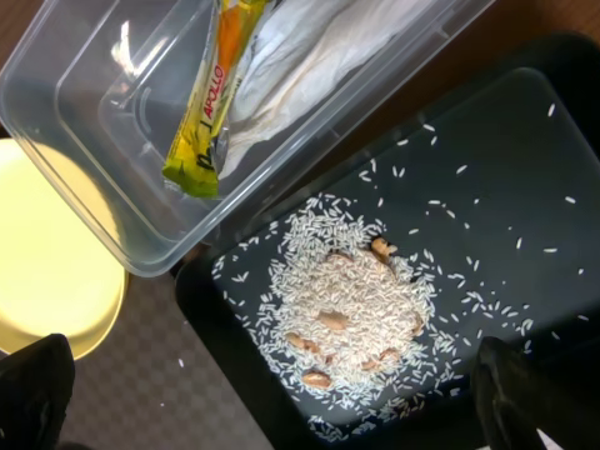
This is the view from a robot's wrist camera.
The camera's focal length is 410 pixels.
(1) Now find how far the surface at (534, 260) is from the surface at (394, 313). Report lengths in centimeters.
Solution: Around 8.9 cm
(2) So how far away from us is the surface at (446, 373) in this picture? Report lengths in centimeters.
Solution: Around 28.0 cm
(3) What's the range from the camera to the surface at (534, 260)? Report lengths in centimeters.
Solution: Around 25.6 cm
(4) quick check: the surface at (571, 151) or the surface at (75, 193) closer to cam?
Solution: The surface at (75, 193)
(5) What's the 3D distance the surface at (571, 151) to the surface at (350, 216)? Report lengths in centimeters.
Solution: Around 13.0 cm
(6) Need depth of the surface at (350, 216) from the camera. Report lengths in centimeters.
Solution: Around 27.1 cm
